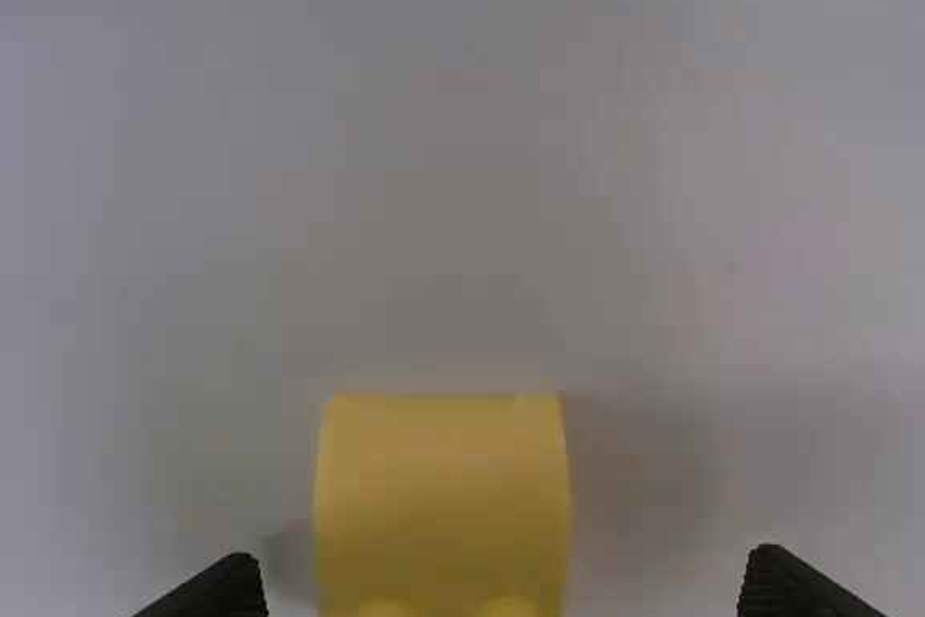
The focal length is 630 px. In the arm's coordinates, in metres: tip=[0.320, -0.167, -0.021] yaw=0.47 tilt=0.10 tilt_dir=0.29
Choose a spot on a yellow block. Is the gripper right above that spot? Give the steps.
Yellow block: at (442, 498)
Where the gripper would land: (505, 585)
Gap right in the image ≈ -0.009 m
Gap up in the image ≈ 0.022 m
Image right, in the arm's axes = (cos(yaw), sin(yaw)) = (cos(0.47), sin(0.47)) = (0.892, 0.453)
Image up, in the arm's axes = (-sin(yaw), cos(yaw)) = (-0.453, 0.892)
Move = gap right × image right + gap up × image up = -0.009 × (0.892, 0.453) + 0.022 × (-0.453, 0.892) = (-0.018, 0.016) m
New position = tip + move = (0.320, -0.167) + (-0.018, 0.016) = (0.302, -0.151) m
Length of the move = √((-0.018)² + 0.016²) = 0.024 m
Lined up (within 0.02 m)? 0.024 ≥ 0.02, so no
